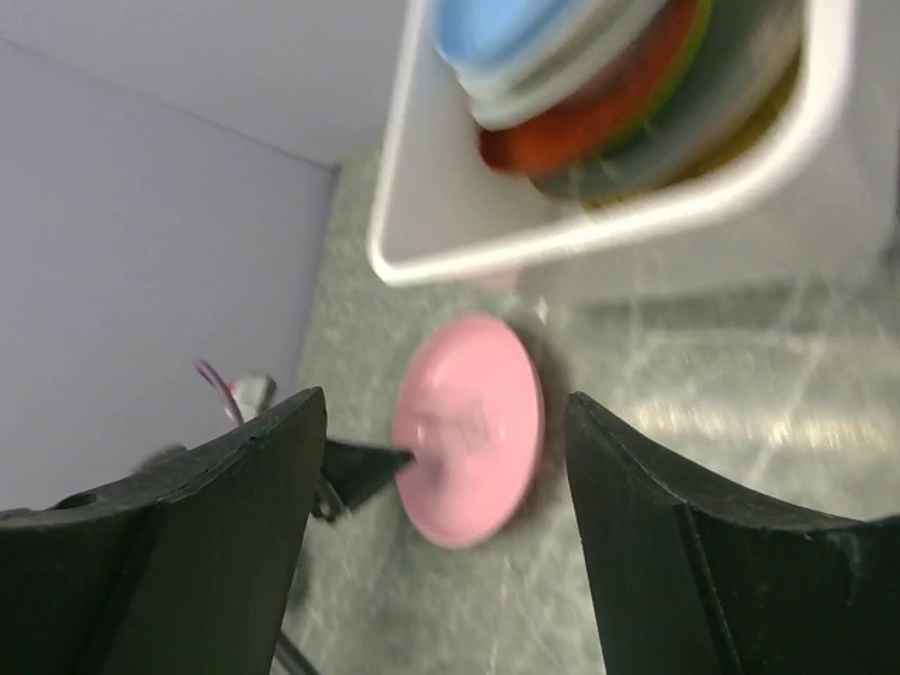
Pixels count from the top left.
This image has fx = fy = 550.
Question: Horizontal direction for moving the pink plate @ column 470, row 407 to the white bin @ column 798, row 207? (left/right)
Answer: Right.

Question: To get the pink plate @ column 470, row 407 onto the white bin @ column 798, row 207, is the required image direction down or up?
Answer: Up.

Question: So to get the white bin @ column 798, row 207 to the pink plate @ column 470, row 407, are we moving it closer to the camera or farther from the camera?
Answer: Farther.

